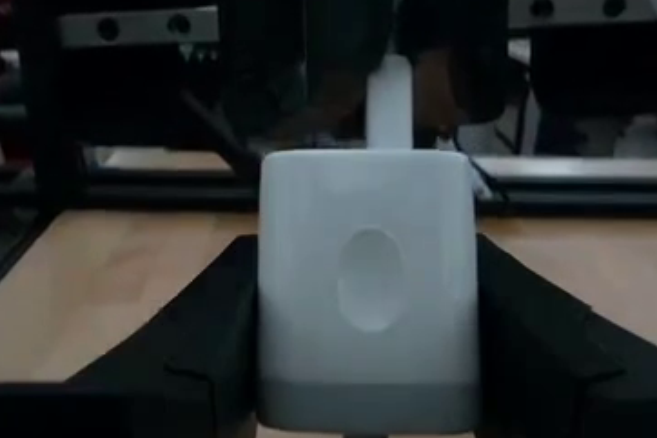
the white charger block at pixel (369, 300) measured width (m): 0.031
